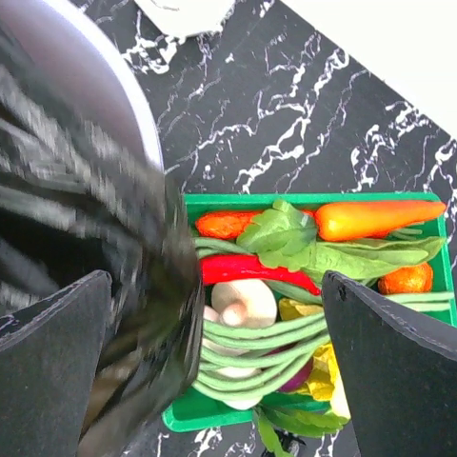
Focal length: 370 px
Would panning the wrist camera slightly left bring the bag at <64, 208> nearer the image centre?
Answer:
yes
After a vertical cut through the gripper's center, which piece, right or left, should I keep to hold on to the leaf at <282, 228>?
Answer:
right
If I slice the image with a vertical cut through the gripper, which piece, left or right, would not contain the leaf?
Answer:
left
